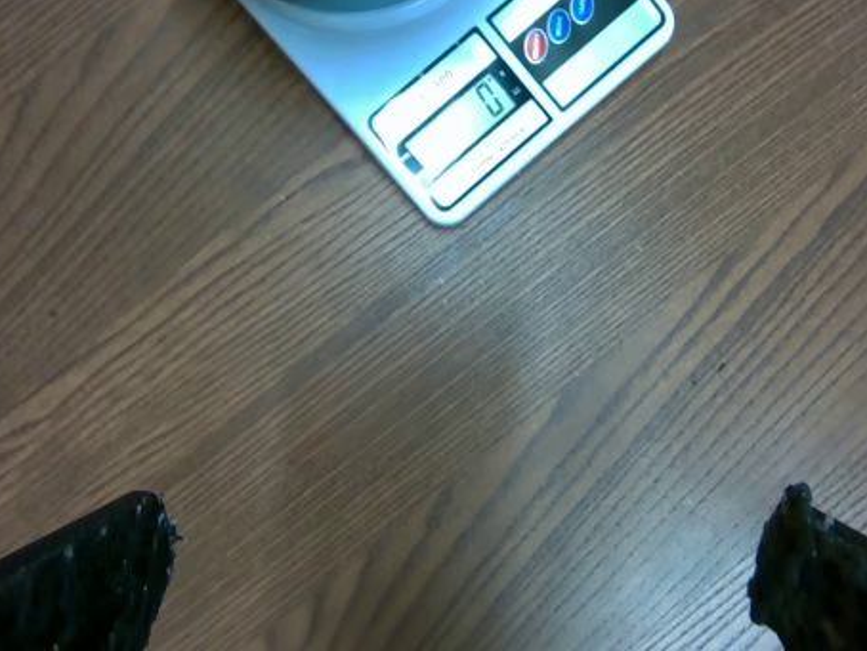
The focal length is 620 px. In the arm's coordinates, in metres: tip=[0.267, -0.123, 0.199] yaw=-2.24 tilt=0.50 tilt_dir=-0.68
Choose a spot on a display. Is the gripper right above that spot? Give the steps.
Display: at (482, 105)
Spot straight below the gripper: (470, 397)
Error right in the picture ~ 0.004 m
Error up in the picture ~ 0.136 m
Picture right, in the arm's axes = (cos(yaw), sin(yaw)) = (cos(-2.24), sin(-2.24)) = (-0.620, -0.784)
Picture up, in the arm's axes = (-sin(yaw), cos(yaw)) = (0.784, -0.620)
Move = error right * picture right + error up * picture up = 0.004 * (-0.620, -0.784) + 0.136 * (0.784, -0.620) = (0.104, -0.087) m
Goal = tip + move = (0.267, -0.123) + (0.104, -0.087) = (0.371, -0.210) m
Distance to move = sqrt(0.104**2 + (-0.087)**2) = 0.136 m
Lined up (within 0.02 m)? 0.136 >= 0.02, so no
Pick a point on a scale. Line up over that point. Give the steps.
Scale: at (461, 75)
Spot straight below the gripper: (470, 397)
Error right in the picture ~ -0.005 m
Error up in the picture ~ 0.149 m
Picture right, in the arm's axes = (cos(yaw), sin(yaw)) = (cos(-2.24), sin(-2.24)) = (-0.620, -0.784)
Picture up, in the arm's axes = (-sin(yaw), cos(yaw)) = (0.784, -0.620)
Move = error right * picture right + error up * picture up = -0.005 * (-0.620, -0.784) + 0.149 * (0.784, -0.620) = (0.120, -0.088) m
Goal = tip + move = (0.267, -0.123) + (0.120, -0.088) = (0.387, -0.211) m
Distance to move = sqrt(0.120**2 + (-0.088)**2) = 0.149 m
Lined up to begin with (within 0.02 m)? 0.149 >= 0.02, so no
